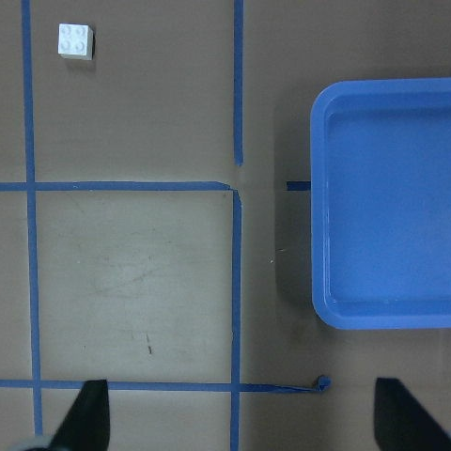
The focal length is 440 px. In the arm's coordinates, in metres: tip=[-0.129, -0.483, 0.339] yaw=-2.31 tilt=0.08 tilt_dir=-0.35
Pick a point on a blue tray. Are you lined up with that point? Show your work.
Blue tray: at (411, 152)
Where the gripper would land: (232, 264)
Error right in the picture ~ 0.202 m
Error up in the picture ~ 0.123 m
Picture right, in the arm's axes = (cos(yaw), sin(yaw)) = (cos(-2.31), sin(-2.31)) = (-0.674, -0.739)
Picture up, in the arm's axes = (-sin(yaw), cos(yaw)) = (0.739, -0.674)
Move = error right * picture right + error up * picture up = 0.202 * (-0.674, -0.739) + 0.123 * (0.739, -0.674) = (-0.045, -0.232) m
Target = tip + move = (-0.129, -0.483) + (-0.045, -0.232) = (-0.174, -0.715) m
Length of the move = sqrt((-0.045)**2 + (-0.232)**2) = 0.236 m
Lined up (within 0.02 m)? 0.236 >= 0.02, so no
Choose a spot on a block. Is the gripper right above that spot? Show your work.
Block: at (74, 42)
Where the gripper would land: (232, 264)
Error right in the picture ~ -0.168 m
Error up in the picture ~ 0.248 m
Picture right, in the arm's axes = (cos(yaw), sin(yaw)) = (cos(-2.31), sin(-2.31)) = (-0.674, -0.739)
Picture up, in the arm's axes = (-sin(yaw), cos(yaw)) = (0.739, -0.674)
Move = error right * picture right + error up * picture up = -0.168 * (-0.674, -0.739) + 0.248 * (0.739, -0.674) = (0.297, -0.043) m
Target = tip + move = (-0.129, -0.483) + (0.297, -0.043) = (0.168, -0.526) m
Length of the move = sqrt(0.297**2 + (-0.043)**2) = 0.300 m
Lined up (within 0.02 m)? 0.300 >= 0.02, so no
